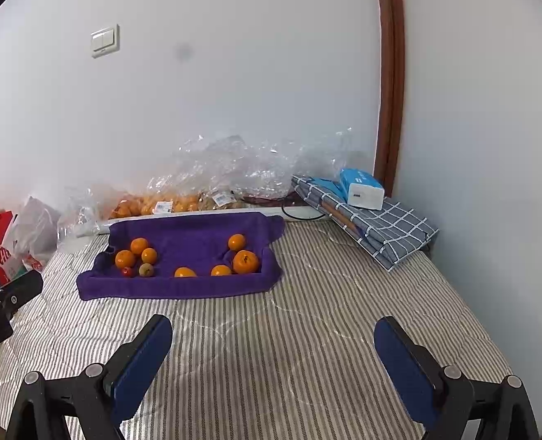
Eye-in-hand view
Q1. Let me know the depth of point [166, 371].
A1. 262 mm

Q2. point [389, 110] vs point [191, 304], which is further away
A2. Point [389, 110]

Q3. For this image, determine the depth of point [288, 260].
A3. 469 mm

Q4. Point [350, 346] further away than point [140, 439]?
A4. Yes

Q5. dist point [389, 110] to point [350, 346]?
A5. 651 mm

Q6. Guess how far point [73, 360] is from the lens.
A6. 249 mm

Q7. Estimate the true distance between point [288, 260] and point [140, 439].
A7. 384 mm

